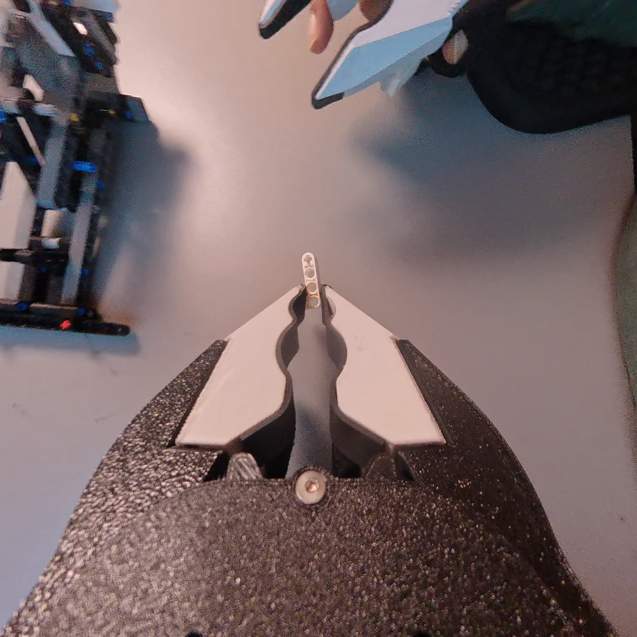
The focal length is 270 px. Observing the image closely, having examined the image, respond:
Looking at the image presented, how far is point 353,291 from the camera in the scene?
0.584 ft

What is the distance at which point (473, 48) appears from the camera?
13.8cm

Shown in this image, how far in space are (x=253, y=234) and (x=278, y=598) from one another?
17.8 centimetres

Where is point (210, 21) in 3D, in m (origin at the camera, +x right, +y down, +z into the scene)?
(-0.087, -0.240, 0.216)

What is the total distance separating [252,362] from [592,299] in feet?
0.774

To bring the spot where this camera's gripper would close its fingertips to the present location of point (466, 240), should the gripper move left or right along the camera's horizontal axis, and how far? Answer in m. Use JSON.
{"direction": "right", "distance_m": 0.105}

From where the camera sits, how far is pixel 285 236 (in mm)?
183

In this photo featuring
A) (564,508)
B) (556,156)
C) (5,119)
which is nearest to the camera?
(5,119)

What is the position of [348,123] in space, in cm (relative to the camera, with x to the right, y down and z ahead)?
(2.3, -14.9, 20.5)

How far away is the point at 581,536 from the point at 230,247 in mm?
276

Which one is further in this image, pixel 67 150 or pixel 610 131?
pixel 610 131

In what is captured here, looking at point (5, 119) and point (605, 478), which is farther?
point (605, 478)

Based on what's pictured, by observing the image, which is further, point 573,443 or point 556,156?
point 556,156

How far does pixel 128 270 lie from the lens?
0.171 metres

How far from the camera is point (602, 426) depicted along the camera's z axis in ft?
0.554

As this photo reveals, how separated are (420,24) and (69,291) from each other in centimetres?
22.2

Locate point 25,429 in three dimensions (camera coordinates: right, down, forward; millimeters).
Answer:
(-164, 62, 149)

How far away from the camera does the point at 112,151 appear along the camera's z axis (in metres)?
0.188

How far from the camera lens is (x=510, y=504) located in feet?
0.175

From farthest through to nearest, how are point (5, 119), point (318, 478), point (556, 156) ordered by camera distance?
1. point (556, 156)
2. point (5, 119)
3. point (318, 478)

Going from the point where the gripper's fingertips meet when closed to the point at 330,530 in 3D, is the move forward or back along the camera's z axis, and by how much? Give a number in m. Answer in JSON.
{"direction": "back", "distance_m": 0.106}

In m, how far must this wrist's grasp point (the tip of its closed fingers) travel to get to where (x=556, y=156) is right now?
0.225

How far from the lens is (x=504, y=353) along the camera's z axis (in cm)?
17.5

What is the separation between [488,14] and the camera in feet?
0.397

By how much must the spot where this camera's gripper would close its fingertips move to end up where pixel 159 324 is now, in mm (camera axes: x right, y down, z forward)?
(-99, 18, 13)

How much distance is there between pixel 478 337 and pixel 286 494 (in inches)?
6.67

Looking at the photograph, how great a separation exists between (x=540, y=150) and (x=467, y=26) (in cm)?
13.8
